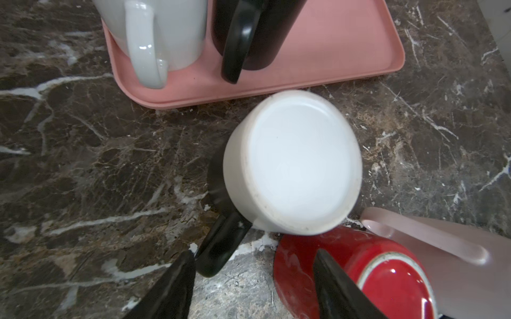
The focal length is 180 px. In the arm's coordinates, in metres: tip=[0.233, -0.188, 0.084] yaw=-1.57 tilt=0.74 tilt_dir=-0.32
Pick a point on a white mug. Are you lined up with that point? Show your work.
White mug: pixel (157, 30)
Going straight down, the gripper lands at: (228, 237)
Offset right in the picture ≈ -0.063 m
Offset up in the picture ≈ 0.137 m
Picture right, in the arm's axes = (cos(yaw), sin(yaw)) = (cos(-1.57), sin(-1.57)) = (0.001, -1.000)
Picture up, in the arm's axes = (-sin(yaw), cos(yaw)) = (1.000, 0.001)
Move = offset right · picture right + offset up · picture up = -0.063 · (0.001, -1.000) + 0.137 · (1.000, 0.001) = (0.137, 0.063) m
Target = tip + move = (0.233, -0.188) + (0.137, 0.063) = (0.370, -0.125) m
Length of the move = √(0.137² + 0.063²) = 0.151 m
Lined up (within 0.02 m)? 0.151 ≥ 0.02, so no
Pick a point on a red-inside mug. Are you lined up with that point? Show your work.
Red-inside mug: pixel (386, 270)
Going straight down, the gripper lands at: (228, 237)
Offset right in the picture ≈ 0.083 m
Offset up in the picture ≈ -0.010 m
Picture right, in the arm's axes = (cos(yaw), sin(yaw)) = (cos(-1.57), sin(-1.57)) = (0.001, -1.000)
Picture up, in the arm's axes = (-sin(yaw), cos(yaw)) = (1.000, 0.001)
Move = offset right · picture right + offset up · picture up = 0.083 · (0.001, -1.000) + (-0.010) · (1.000, 0.001) = (-0.010, -0.083) m
Target = tip + move = (0.233, -0.188) + (-0.010, -0.083) = (0.223, -0.271) m
Length of the move = √((-0.010)² + (-0.083)²) = 0.084 m
Lined up (within 0.02 m)? 0.084 ≥ 0.02, so no
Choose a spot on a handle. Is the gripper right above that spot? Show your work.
Handle: pixel (151, 68)
Going straight down, the gripper lands at: (228, 237)
Offset right in the picture ≈ -0.064 m
Offset up in the picture ≈ 0.110 m
Picture right, in the arm's axes = (cos(yaw), sin(yaw)) = (cos(-1.57), sin(-1.57)) = (0.001, -1.000)
Picture up, in the arm's axes = (-sin(yaw), cos(yaw)) = (1.000, 0.001)
Move = offset right · picture right + offset up · picture up = -0.064 · (0.001, -1.000) + 0.110 · (1.000, 0.001) = (0.110, 0.064) m
Target = tip + move = (0.233, -0.188) + (0.110, 0.064) = (0.343, -0.124) m
Length of the move = √(0.110² + 0.064²) = 0.127 m
Lined up (within 0.02 m)? 0.127 ≥ 0.02, so no
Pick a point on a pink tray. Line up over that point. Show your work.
Pink tray: pixel (343, 43)
Going straight down, the gripper lands at: (228, 237)
Offset right in the picture ≈ 0.155 m
Offset up in the picture ≈ 0.234 m
Picture right, in the arm's axes = (cos(yaw), sin(yaw)) = (cos(-1.57), sin(-1.57)) = (0.001, -1.000)
Picture up, in the arm's axes = (-sin(yaw), cos(yaw)) = (1.000, 0.001)
Move = offset right · picture right + offset up · picture up = 0.155 · (0.001, -1.000) + 0.234 · (1.000, 0.001) = (0.234, -0.155) m
Target = tip + move = (0.233, -0.188) + (0.234, -0.155) = (0.467, -0.343) m
Length of the move = √(0.234² + (-0.155)²) = 0.281 m
Already lined up (within 0.02 m)? 0.281 ≥ 0.02, so no
